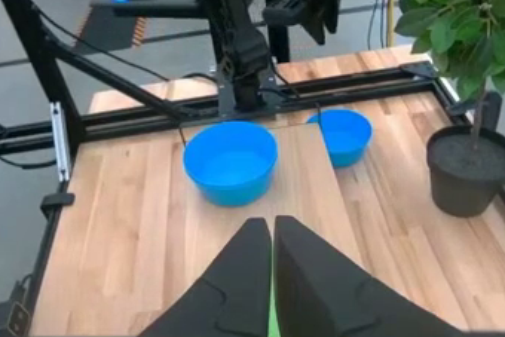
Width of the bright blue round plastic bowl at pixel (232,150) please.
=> 0.114 m.
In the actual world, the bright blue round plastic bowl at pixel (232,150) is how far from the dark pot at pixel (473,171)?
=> 0.340 m.
